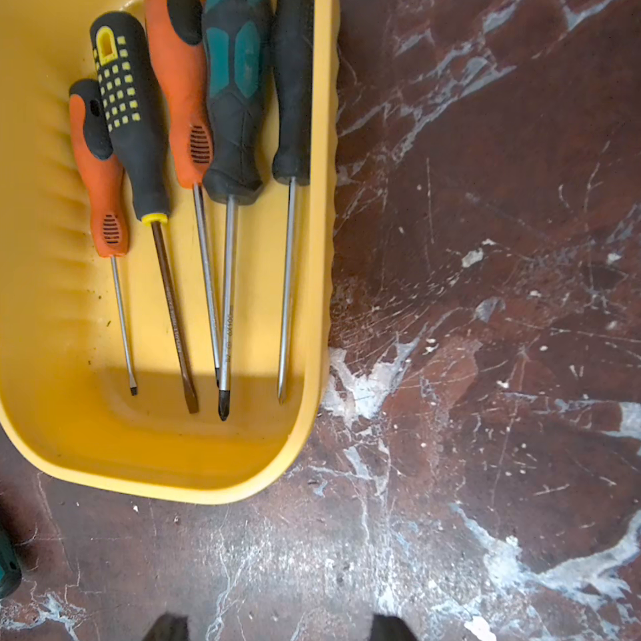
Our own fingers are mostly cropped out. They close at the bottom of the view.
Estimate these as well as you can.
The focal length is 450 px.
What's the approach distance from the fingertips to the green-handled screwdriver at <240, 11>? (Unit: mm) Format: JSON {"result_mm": 174}
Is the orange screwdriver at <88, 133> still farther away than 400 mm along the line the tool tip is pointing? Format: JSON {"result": false}
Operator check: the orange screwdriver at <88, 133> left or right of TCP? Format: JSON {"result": "left"}
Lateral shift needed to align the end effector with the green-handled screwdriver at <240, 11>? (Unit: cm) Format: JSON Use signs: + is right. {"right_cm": -1.7}
